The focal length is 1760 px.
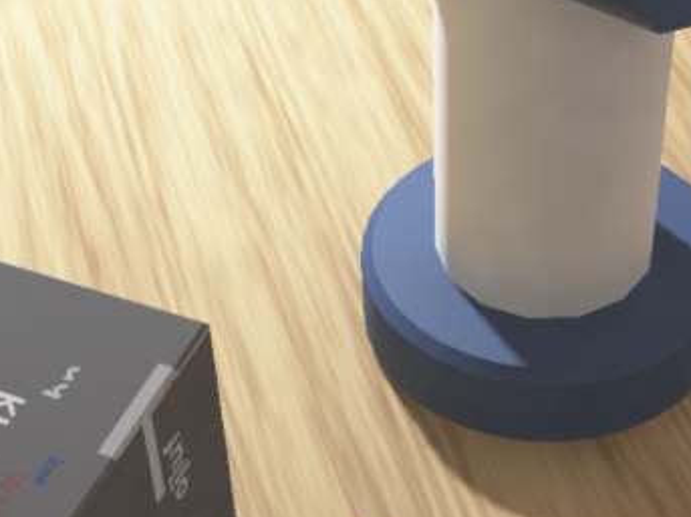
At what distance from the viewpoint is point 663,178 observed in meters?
0.617

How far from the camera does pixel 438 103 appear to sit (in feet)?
1.799

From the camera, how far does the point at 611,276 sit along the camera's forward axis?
565 mm

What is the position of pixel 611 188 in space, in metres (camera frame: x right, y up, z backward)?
(0.081, 0.021, -0.537)

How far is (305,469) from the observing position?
1.883ft

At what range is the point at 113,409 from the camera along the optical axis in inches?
11.94

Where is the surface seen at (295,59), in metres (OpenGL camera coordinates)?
(-0.021, 0.083, -0.733)

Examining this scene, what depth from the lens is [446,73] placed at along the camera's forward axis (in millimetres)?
529

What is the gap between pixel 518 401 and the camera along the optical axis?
0.562 metres

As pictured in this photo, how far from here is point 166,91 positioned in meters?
0.722

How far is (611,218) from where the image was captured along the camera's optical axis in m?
0.546
